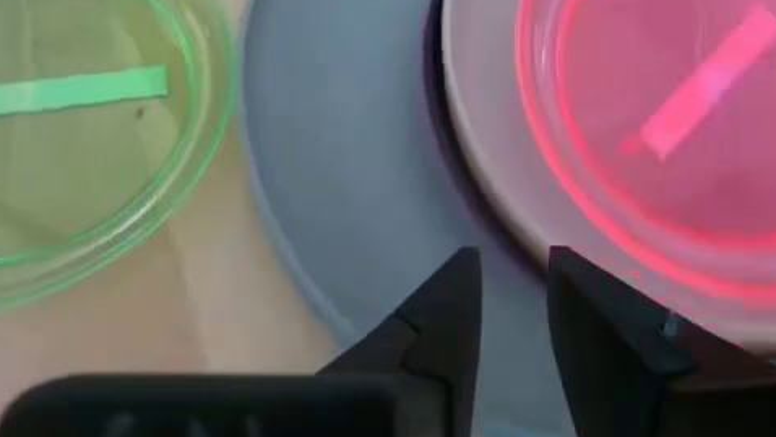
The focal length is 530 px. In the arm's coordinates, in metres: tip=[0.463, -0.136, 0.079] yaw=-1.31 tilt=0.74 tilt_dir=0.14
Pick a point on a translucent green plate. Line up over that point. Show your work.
Translucent green plate: at (88, 44)
Spot straight below the gripper: (464, 315)
Offset right in the picture ≈ -0.143 m
Offset up in the picture ≈ 0.095 m
Picture right, in the arm's axes = (cos(yaw), sin(yaw)) = (cos(-1.31), sin(-1.31)) = (0.258, -0.966)
Picture up, in the arm's axes = (-sin(yaw), cos(yaw)) = (0.966, 0.258)
Move = offset right * picture right + offset up * picture up = -0.143 * (0.258, -0.966) + 0.095 * (0.966, 0.258) = (0.055, 0.163) m
Goal = tip + move = (0.463, -0.136) + (0.055, 0.163) = (0.518, 0.027) m
Distance to move = sqrt(0.055^2 + 0.163^2) = 0.172 m
Lined up before the move (within 0.02 m)? 0.172 >= 0.02, so no
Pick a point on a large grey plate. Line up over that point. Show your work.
Large grey plate: at (369, 215)
Spot straight below the gripper: (464, 315)
Offset right in the picture ≈ -0.034 m
Offset up in the picture ≈ 0.031 m
Picture right, in the arm's axes = (cos(yaw), sin(yaw)) = (cos(-1.31), sin(-1.31)) = (0.258, -0.966)
Picture up, in the arm's axes = (-sin(yaw), cos(yaw)) = (0.966, 0.258)
Move = offset right * picture right + offset up * picture up = -0.034 * (0.258, -0.966) + 0.031 * (0.966, 0.258) = (0.021, 0.041) m
Goal = tip + move = (0.463, -0.136) + (0.021, 0.041) = (0.484, -0.095) m
Distance to move = sqrt(0.021^2 + 0.041^2) = 0.046 m
Lined up before the move (within 0.02 m)? 0.046 >= 0.02, so no
